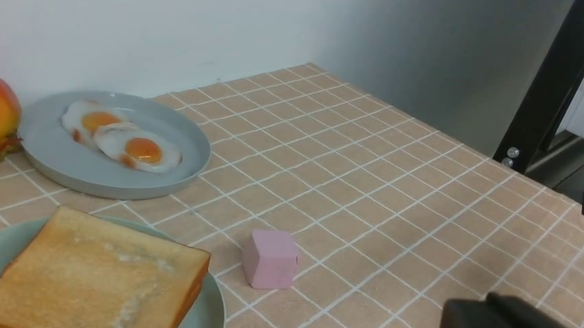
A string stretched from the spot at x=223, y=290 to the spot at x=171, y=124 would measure 25.4 cm.
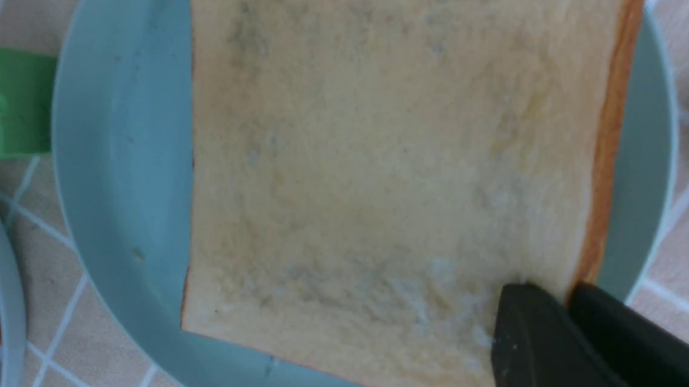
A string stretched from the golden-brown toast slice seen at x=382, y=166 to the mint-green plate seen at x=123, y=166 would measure 12.0 cm.
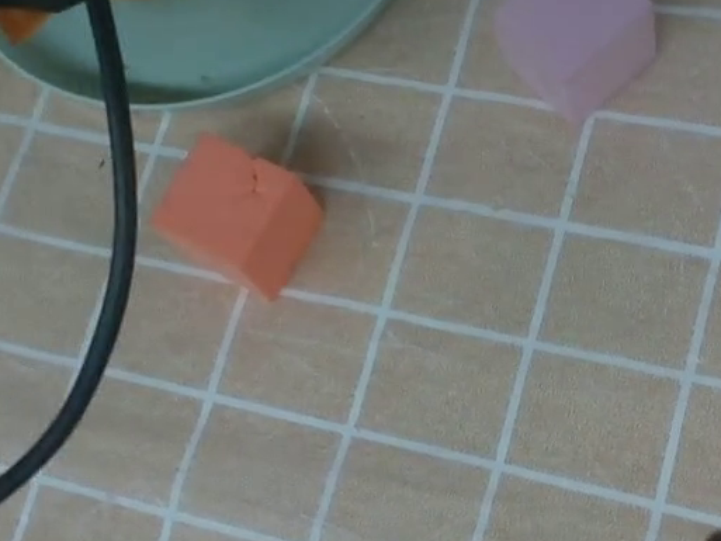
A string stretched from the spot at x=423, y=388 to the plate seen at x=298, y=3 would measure 14.7 cm.
